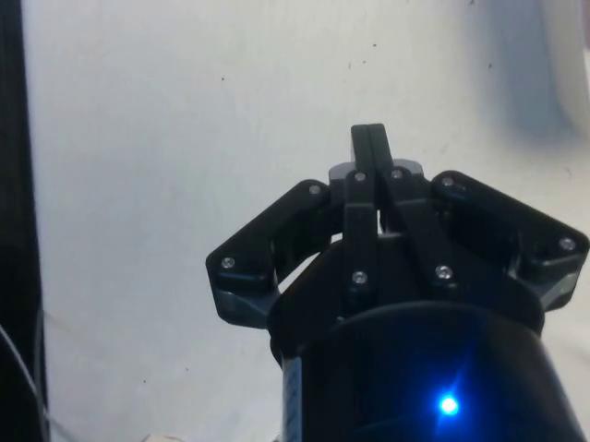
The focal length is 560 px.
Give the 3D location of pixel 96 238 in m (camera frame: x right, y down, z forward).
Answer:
(-0.222, 0.020, 0.631)

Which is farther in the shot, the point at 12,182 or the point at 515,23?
the point at 12,182

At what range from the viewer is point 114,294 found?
672mm

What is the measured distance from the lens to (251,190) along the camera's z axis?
1.946ft

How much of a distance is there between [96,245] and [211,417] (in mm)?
301

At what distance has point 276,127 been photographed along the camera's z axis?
55.7 cm

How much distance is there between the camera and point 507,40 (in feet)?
1.66

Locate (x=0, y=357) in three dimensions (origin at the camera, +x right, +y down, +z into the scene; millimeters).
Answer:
(-381, 177, 730)

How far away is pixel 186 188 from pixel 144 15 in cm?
17.4

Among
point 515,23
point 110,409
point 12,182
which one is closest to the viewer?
point 515,23

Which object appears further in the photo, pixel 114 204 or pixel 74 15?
pixel 114 204

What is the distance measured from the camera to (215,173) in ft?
1.92

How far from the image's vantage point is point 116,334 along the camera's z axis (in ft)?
2.31

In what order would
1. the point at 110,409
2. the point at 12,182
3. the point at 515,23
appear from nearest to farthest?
the point at 515,23 → the point at 12,182 → the point at 110,409

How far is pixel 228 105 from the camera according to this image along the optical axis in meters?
0.55

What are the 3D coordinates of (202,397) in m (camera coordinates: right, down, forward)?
(-0.124, 0.238, 0.756)

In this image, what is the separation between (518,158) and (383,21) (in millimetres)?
193

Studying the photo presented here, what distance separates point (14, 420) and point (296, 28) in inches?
26.12

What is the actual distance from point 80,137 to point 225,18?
0.19 metres

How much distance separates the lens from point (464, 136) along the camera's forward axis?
554 mm

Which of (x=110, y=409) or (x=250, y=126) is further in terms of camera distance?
(x=110, y=409)

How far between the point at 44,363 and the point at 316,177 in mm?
443

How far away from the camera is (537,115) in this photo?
1.774ft
